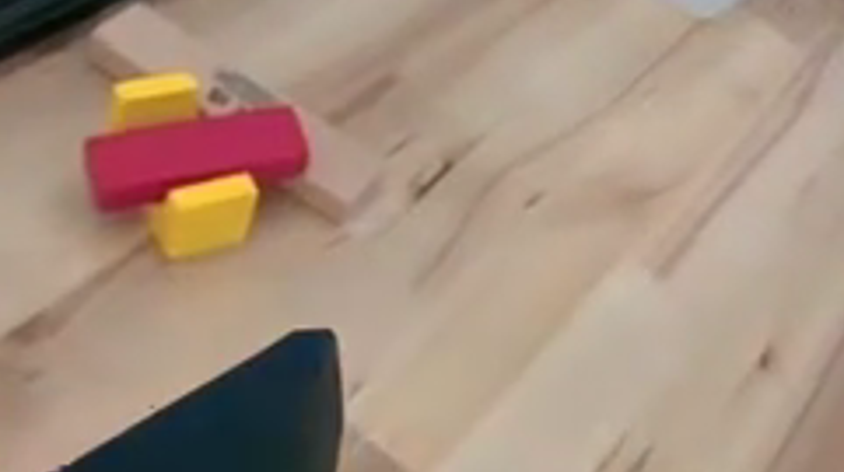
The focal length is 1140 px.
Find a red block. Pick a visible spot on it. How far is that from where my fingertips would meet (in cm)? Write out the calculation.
Where the fingertips would meet: pixel (635, 381), depth ≈ 11.0 cm
Red block: pixel (148, 159), depth ≈ 39.6 cm
Ahead = object depth − fingertip depth = 39.6 − 11.0 = 28.6 cm
Right of the fingertips ≈ -14.3 cm
Down from the fingertips ≈ -2.7 cm
Total distance = √(ahead² + right² + down²) = √(28.6² + (-14.3)² + (-2.7)²) = 32.1 cm
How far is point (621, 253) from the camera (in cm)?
48.6
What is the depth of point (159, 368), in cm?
37.5
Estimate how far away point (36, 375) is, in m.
0.36
